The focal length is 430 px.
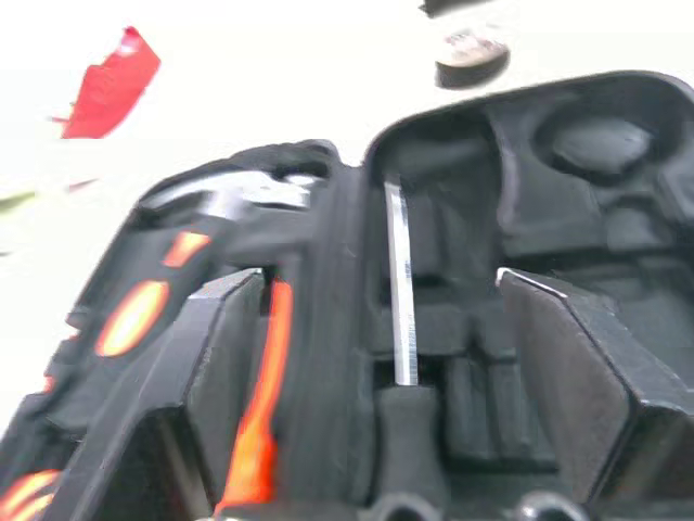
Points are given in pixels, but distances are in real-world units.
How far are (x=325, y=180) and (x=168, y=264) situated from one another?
0.289 ft

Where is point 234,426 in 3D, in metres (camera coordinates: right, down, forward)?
(-0.019, 0.028, 0.073)

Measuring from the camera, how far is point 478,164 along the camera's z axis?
191 mm

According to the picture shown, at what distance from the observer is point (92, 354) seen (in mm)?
192

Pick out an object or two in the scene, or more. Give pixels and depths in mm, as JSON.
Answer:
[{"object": "screwdriver", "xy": [401, 325], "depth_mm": 154}]

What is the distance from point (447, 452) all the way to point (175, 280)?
14.2cm

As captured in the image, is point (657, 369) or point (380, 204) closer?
point (657, 369)

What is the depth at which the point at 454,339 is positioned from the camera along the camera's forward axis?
14.3cm

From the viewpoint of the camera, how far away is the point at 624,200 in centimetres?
16.0

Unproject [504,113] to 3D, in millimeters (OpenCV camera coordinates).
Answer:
(73, -69, 198)

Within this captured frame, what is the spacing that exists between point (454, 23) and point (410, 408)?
0.265m

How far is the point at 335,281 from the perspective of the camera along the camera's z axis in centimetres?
16.7

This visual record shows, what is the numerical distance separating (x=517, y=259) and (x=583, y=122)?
7.8cm

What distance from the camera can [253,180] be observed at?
233 millimetres

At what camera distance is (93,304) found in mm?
214

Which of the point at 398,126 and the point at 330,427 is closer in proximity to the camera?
the point at 330,427

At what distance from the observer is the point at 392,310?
0.158 meters

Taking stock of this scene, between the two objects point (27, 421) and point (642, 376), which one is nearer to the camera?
point (642, 376)
